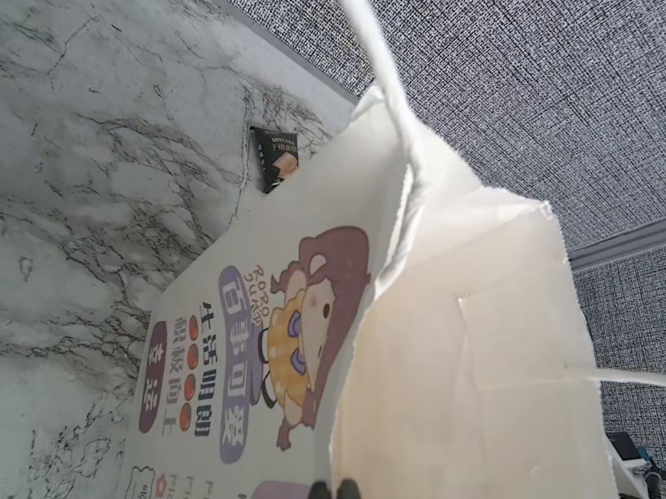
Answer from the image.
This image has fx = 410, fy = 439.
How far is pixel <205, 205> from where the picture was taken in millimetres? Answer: Roughly 381 mm.
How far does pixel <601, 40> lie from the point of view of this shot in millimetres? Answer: Roughly 536 mm.
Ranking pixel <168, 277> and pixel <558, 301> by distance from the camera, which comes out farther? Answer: Pixel <168, 277>.
